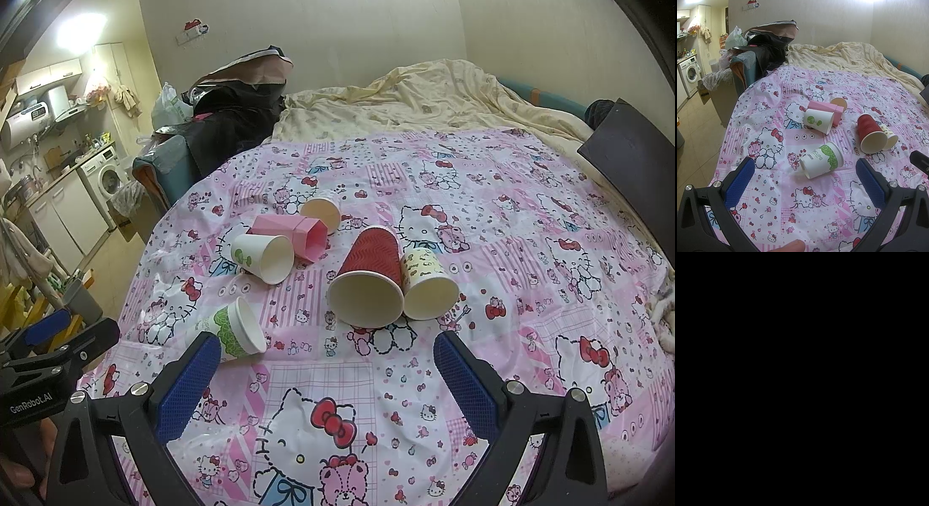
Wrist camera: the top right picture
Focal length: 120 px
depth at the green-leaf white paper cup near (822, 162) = 24 cm
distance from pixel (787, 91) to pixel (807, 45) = 120 cm
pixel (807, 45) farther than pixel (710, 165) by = 56 cm
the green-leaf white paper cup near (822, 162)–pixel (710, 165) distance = 101 cm
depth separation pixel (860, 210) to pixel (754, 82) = 33 cm
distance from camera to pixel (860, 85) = 63 cm
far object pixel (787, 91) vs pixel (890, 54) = Pixel (890, 54)
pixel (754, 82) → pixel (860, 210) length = 63 cm
